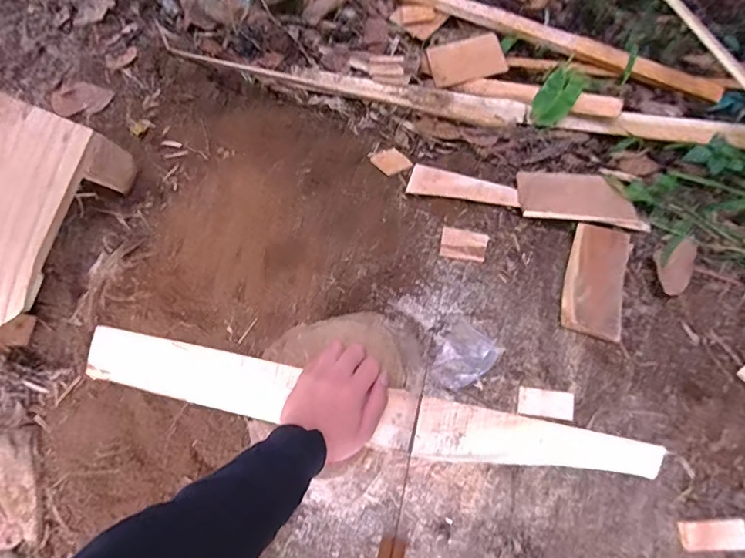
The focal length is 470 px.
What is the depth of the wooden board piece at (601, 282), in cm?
71.5
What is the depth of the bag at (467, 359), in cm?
65.9
